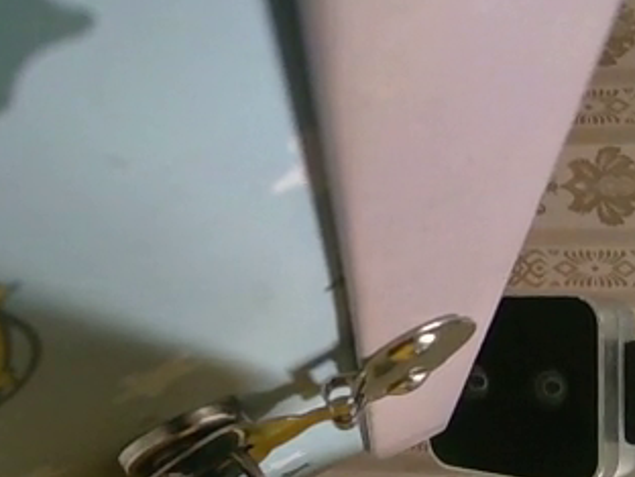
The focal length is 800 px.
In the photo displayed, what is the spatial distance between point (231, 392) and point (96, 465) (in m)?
0.017

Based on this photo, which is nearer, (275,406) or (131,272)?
(131,272)

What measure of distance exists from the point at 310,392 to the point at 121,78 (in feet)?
0.174

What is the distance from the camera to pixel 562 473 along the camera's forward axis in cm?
17.8

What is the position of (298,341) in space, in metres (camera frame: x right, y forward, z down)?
(-0.002, 0.073, 0.009)

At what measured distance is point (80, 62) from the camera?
0.036 m

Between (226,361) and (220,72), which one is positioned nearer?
(220,72)

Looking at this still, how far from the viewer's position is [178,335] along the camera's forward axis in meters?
0.062

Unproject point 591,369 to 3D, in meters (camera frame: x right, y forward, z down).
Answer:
(0.058, 0.178, 0.028)

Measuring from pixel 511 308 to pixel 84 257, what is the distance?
15.3 centimetres

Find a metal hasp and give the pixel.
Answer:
[412, 351]

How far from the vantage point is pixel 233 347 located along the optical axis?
2.67 inches

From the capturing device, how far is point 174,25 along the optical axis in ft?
0.123

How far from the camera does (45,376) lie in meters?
0.059

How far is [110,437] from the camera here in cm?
7.4

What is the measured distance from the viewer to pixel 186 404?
0.242ft

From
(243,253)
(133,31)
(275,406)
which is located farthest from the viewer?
(275,406)
